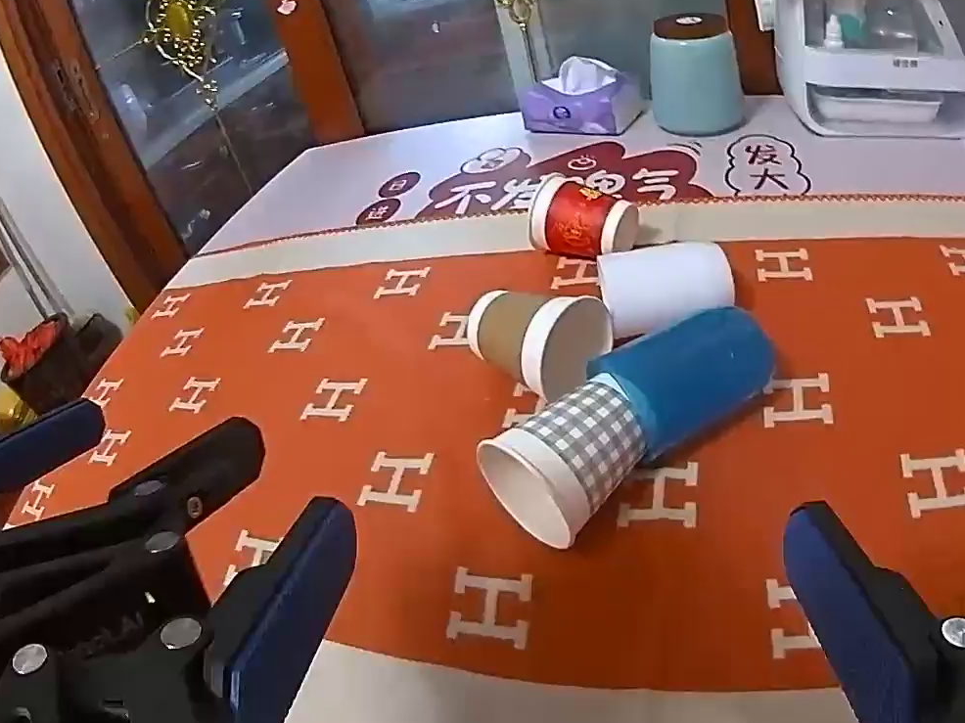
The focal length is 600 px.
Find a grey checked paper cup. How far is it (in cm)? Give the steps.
Pixel: (562, 459)
Edges: (539, 411), (595, 510)
Size in the image = sqrt((595 - 539)^2 + (510 - 411)^2) = 114 px
True size: about 6.1 cm
Depth = focal length * true size / size in the image = 600 * 6.1 / 114 = 32.1 cm
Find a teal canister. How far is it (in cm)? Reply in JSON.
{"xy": [698, 97], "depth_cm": 65.3}
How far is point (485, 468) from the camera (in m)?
0.342
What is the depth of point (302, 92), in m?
0.872
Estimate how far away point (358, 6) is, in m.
0.790
